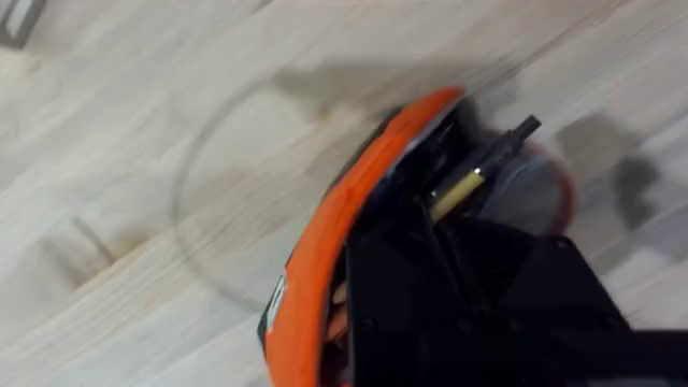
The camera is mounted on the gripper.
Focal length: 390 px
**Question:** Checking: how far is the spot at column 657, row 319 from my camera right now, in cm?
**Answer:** 29.0

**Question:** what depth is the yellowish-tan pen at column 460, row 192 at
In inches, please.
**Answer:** 7.5

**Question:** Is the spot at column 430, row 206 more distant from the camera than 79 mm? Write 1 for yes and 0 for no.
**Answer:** 1

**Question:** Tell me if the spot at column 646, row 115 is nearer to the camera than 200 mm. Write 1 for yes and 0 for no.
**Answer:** 0

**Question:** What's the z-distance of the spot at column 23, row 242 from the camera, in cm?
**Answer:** 29.9

